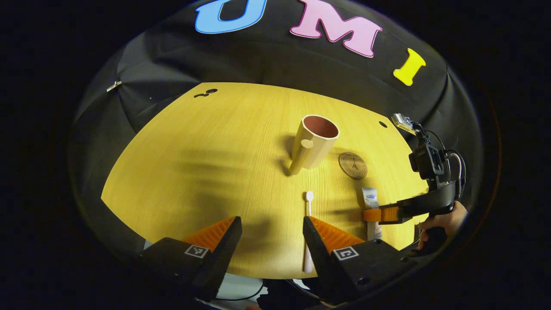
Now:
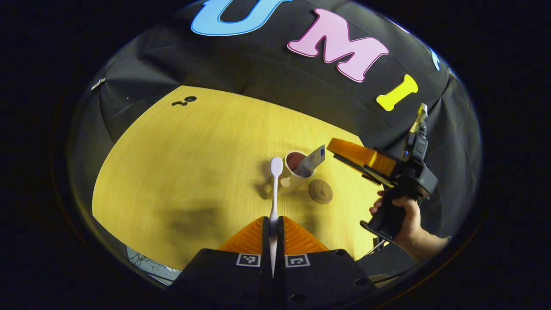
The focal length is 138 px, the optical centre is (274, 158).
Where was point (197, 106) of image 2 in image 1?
[218, 96]
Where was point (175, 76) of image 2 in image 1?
[194, 74]
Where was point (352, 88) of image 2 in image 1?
[366, 65]
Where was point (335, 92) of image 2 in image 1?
[351, 70]
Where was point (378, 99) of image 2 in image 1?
[395, 73]
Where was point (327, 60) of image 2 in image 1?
[332, 39]
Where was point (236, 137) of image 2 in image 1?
[257, 116]
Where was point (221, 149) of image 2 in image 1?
[240, 126]
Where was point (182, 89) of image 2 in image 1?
[203, 85]
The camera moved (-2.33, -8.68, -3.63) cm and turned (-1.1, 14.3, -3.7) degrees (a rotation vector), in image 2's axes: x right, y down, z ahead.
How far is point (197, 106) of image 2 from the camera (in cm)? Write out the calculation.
Match in image 1: (218, 96)
Lens distortion: too large to triangulate
Depth by eye ≈ 44.1 cm
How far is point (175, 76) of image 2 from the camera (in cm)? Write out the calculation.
Match in image 1: (194, 74)
Lens distortion: too large to triangulate
Depth by eye ≈ 41.2 cm
